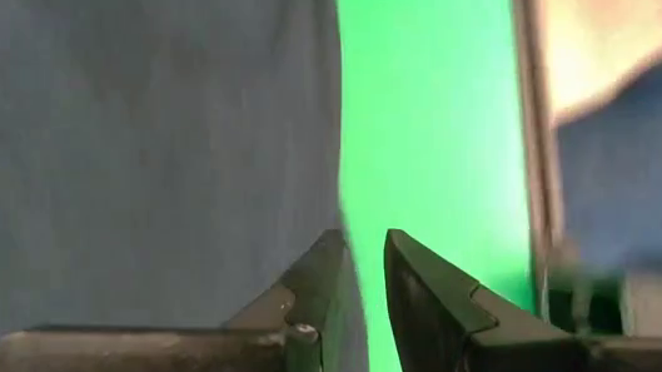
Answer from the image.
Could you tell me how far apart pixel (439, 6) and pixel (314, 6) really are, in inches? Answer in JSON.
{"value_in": 2.9}
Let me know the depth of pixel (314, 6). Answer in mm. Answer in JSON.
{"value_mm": 219}
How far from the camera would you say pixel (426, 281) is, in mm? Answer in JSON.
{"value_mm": 75}
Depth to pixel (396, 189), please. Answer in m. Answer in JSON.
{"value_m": 0.211}
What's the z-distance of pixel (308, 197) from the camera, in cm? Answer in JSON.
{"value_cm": 20.2}
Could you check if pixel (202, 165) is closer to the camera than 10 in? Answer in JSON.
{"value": true}
